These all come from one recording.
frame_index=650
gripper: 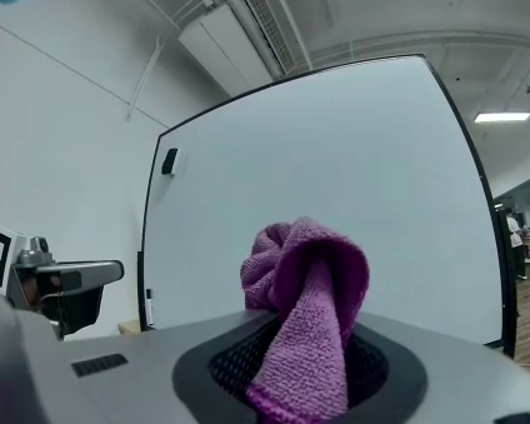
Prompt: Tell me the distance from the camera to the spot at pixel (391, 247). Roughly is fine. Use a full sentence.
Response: The scene depth at the spot at pixel (391, 247) is 0.34 meters.

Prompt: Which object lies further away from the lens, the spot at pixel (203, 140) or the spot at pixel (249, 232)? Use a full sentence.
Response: Of the pair the spot at pixel (203, 140) and the spot at pixel (249, 232), the one farther out is the spot at pixel (203, 140).

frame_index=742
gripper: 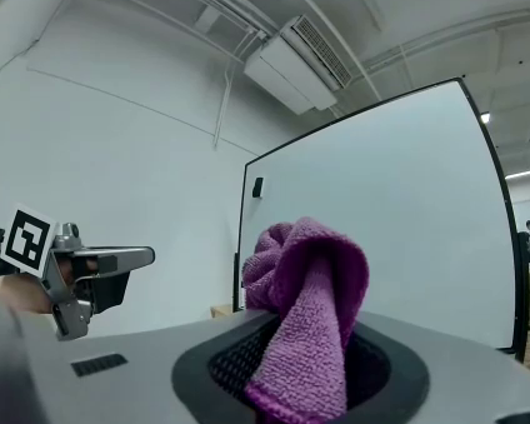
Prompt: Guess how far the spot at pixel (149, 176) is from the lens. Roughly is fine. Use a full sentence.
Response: The distance between the lens and the spot at pixel (149, 176) is 1.27 meters.

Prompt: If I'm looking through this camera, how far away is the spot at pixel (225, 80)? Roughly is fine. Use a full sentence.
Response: The distance from the camera to the spot at pixel (225, 80) comes out to 1.82 meters.

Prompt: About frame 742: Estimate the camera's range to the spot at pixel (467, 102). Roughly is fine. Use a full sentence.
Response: From the lens, the spot at pixel (467, 102) is about 0.34 meters away.

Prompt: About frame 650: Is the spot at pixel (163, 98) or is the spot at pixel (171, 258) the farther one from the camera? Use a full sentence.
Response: Of the spot at pixel (163, 98) and the spot at pixel (171, 258), the one farther from the camera is the spot at pixel (163, 98).

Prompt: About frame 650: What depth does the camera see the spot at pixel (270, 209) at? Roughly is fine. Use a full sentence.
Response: The z-distance from the camera to the spot at pixel (270, 209) is 0.50 meters.

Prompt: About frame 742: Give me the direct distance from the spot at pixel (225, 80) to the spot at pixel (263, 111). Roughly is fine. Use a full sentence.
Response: The real-world distance between the spot at pixel (225, 80) and the spot at pixel (263, 111) is approximately 0.54 meters.

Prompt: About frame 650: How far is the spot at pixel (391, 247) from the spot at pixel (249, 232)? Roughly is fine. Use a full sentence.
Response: From the spot at pixel (391, 247) to the spot at pixel (249, 232) it is 0.36 meters.

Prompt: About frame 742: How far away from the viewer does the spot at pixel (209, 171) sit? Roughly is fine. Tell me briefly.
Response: The spot at pixel (209, 171) sits 1.57 meters from the camera.

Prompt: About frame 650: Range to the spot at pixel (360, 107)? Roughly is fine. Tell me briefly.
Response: The depth of the spot at pixel (360, 107) is 0.44 meters.

